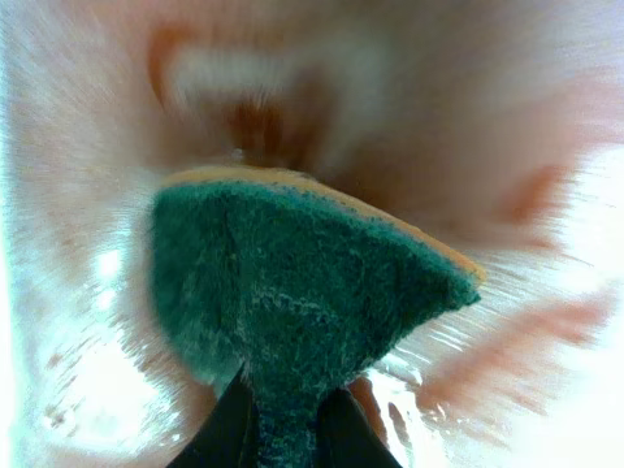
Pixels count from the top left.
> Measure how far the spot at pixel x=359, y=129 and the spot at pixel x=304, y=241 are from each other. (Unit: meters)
about 0.032 meters
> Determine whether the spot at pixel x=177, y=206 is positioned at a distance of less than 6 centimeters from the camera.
no
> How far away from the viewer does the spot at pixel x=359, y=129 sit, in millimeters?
about 95 millimeters
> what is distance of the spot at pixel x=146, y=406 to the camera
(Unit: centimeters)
about 10.7 centimeters
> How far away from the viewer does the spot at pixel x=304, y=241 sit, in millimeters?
about 79 millimeters
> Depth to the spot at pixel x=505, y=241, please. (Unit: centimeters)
about 10.4 centimeters
